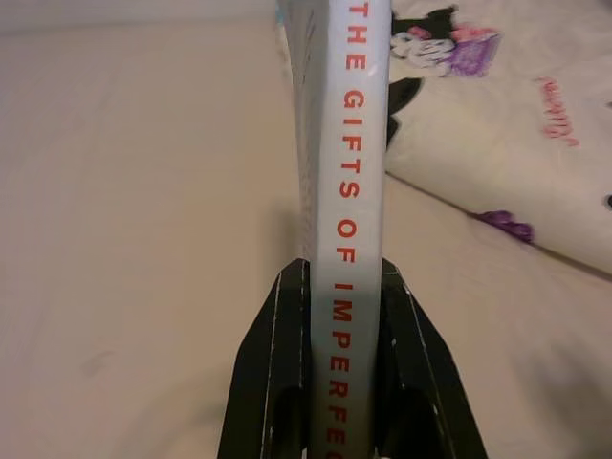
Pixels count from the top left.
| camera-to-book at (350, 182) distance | 7.1 cm. |
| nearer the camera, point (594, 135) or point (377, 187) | Point (377, 187). |
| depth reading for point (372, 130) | 7.2 cm. |
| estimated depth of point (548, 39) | 68.9 cm. |
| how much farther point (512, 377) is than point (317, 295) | 33.6 cm. |
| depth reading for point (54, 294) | 40.5 cm. |
